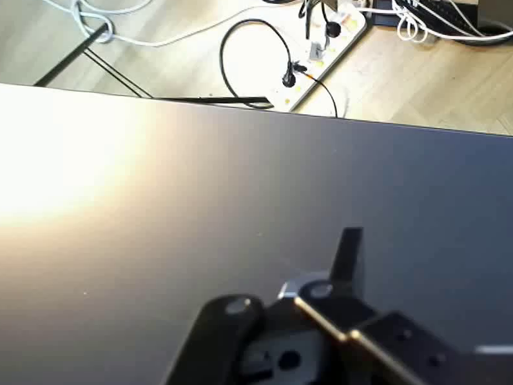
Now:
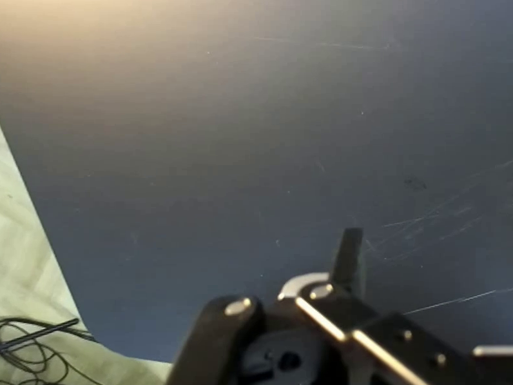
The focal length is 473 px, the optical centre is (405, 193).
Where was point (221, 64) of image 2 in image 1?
[128, 378]
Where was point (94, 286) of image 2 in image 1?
out of view
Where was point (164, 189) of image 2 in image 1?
out of view
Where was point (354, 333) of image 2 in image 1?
on the gripper
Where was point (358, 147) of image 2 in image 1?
out of view
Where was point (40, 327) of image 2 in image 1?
out of view
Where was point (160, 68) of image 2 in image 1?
[81, 373]
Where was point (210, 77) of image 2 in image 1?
out of view
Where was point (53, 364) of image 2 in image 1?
out of view
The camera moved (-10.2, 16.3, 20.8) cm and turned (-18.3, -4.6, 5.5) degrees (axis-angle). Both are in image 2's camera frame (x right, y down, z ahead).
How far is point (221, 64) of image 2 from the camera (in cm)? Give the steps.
Same point in image 1: (128, 378)
Lens distortion: small
With the camera's turn undone = (128, 378) rotated by (18.3, 4.6, -5.5) degrees = (204, 235)
Parallax in y = 235 - 64 = 171 px
Pixels from centre = 235 - 193 = 42 px
Depth = (focal length * move down - pixels from centre * move ahead) / parallax = (473 * 16.3 - 42 * 20.8) / 171 = (7709.9 - 873.6) / 171 = 6836.3 / 171 = 40.0 cm
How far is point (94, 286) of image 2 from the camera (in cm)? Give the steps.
Same point in image 1: out of view, so can't triangulate
Estimated depth ~ 56.1 cm
